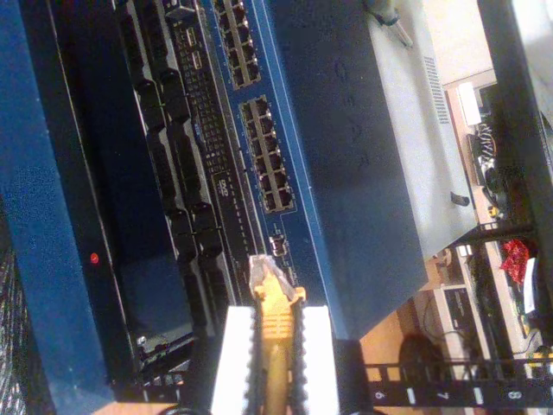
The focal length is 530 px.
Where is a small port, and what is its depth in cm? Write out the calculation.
Location: (277, 241)
Edge pixels: (276, 235), (280, 256)
Apparent size = √((280 − 276)² + (256 − 235)²) = 21 px
True size ≈ 1.7 cm
Distance from the camera = focal length × true size / apparent size = 530 × 1.7 / 21 = 42.9 cm
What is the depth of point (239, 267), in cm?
41.4
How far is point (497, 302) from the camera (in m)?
2.356
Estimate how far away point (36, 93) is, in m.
0.497
